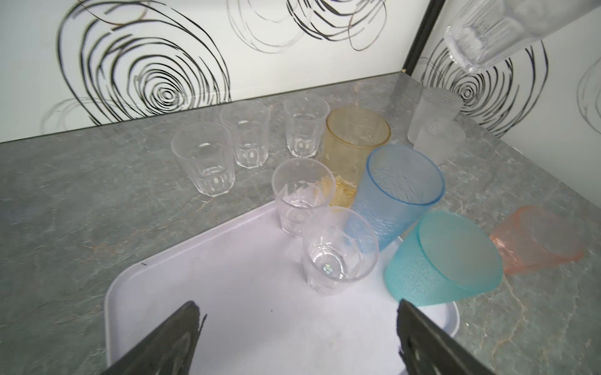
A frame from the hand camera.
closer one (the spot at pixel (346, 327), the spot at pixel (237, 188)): the spot at pixel (346, 327)
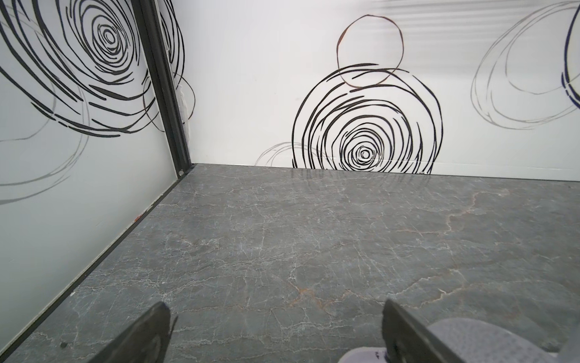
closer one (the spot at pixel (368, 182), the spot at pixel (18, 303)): the spot at pixel (18, 303)
